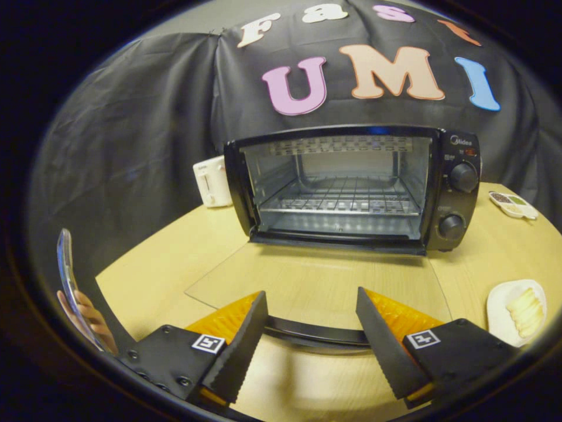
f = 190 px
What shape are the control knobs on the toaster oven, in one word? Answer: Round
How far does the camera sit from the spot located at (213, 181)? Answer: About 0.552 metres.
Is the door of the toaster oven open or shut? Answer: The toaster oven's door is open.
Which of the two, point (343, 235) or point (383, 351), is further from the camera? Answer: Point (343, 235).
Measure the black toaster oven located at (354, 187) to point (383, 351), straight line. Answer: About 0.398 metres.
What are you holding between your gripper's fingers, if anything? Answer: I'm not holding anything between my gripper's fingers.
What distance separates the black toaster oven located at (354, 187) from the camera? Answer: About 0.413 metres.
